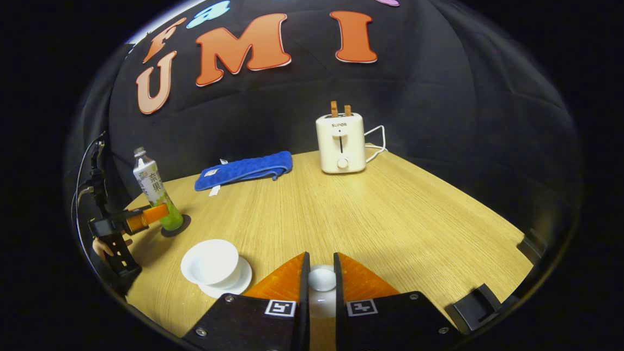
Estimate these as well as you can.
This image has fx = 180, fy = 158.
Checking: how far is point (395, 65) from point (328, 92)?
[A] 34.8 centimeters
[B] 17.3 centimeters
[A] 34.8 centimeters
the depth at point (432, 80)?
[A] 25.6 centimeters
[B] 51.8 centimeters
[B] 51.8 centimeters
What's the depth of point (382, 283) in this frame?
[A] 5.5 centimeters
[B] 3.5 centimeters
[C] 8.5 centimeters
[C] 8.5 centimeters
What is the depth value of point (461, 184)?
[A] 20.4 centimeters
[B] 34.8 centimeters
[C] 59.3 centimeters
[C] 59.3 centimeters
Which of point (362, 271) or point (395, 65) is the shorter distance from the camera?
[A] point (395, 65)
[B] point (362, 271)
[B] point (362, 271)
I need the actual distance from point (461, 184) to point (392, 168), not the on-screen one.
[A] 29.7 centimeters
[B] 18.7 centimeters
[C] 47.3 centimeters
[C] 47.3 centimeters
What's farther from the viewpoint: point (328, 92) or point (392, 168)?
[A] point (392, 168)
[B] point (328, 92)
[B] point (328, 92)
